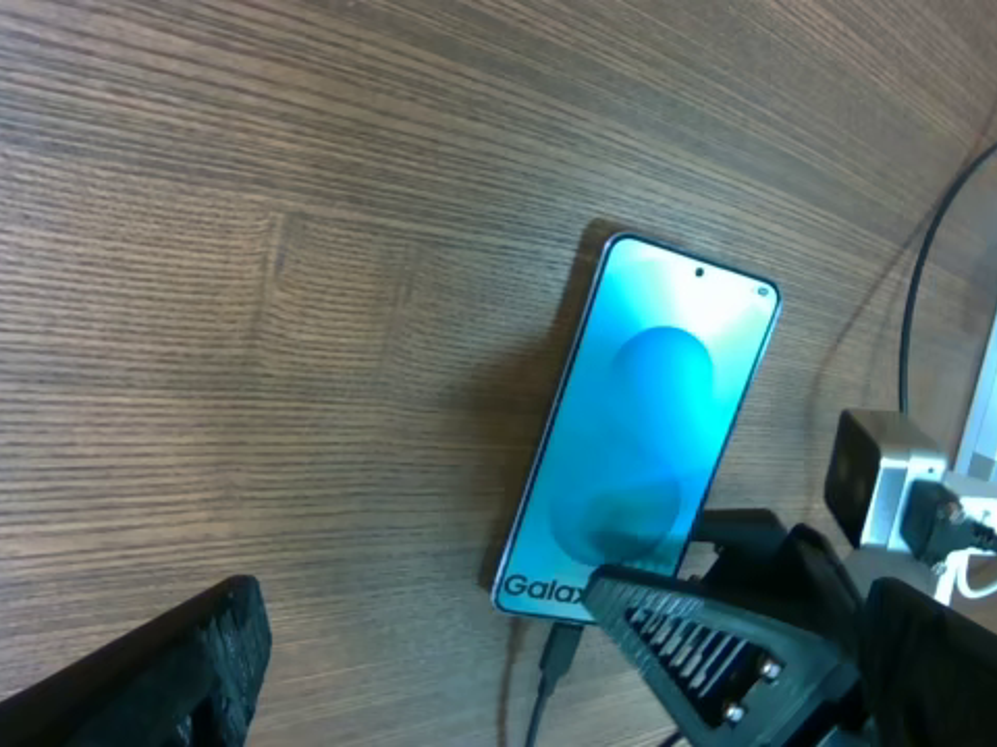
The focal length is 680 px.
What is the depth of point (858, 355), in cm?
33.9
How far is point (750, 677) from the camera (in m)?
0.216
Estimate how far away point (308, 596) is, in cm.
20.9
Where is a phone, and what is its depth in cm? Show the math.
Location: (680, 314)
Edge pixels: (577, 622), (697, 260)
Span in the image = √((697 − 577)² + (622 − 260)²) = 381 px
True span ≈ 14.3 cm
Depth = focal length × true span / span in the image = 680 × 14.3 / 381 = 25.5 cm
